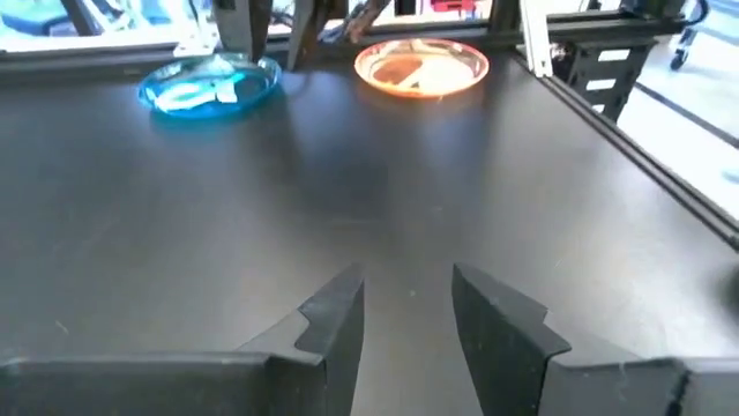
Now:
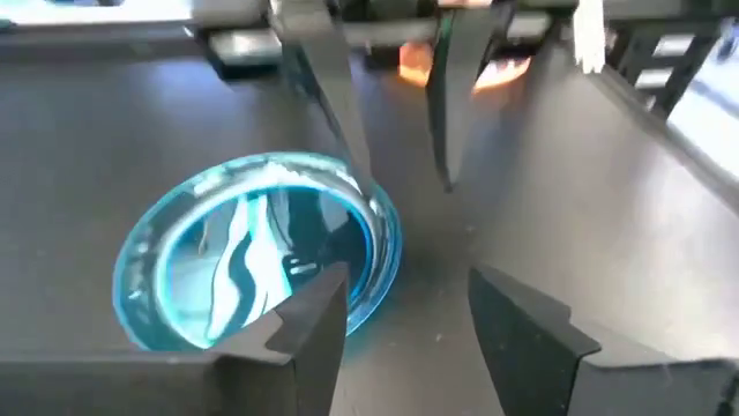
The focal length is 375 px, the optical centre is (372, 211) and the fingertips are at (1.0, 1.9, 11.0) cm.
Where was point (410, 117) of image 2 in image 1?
[380, 117]
